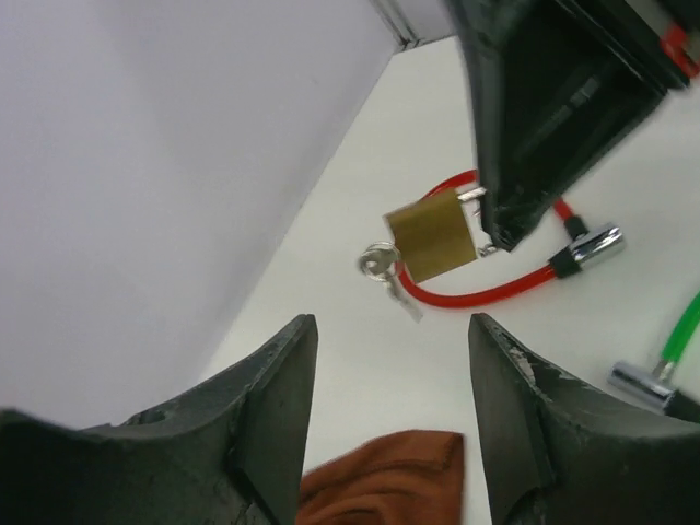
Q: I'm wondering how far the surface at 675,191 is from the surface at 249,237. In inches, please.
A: Straight line: 22 in.
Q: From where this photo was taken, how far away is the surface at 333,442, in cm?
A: It's roughly 45 cm from the lens.
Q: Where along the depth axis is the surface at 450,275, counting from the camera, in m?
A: I'd estimate 0.47 m.
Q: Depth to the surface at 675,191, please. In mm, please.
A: Roughly 359 mm from the viewpoint.
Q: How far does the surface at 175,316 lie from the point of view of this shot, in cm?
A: It's 67 cm away.
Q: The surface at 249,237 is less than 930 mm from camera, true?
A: Yes.
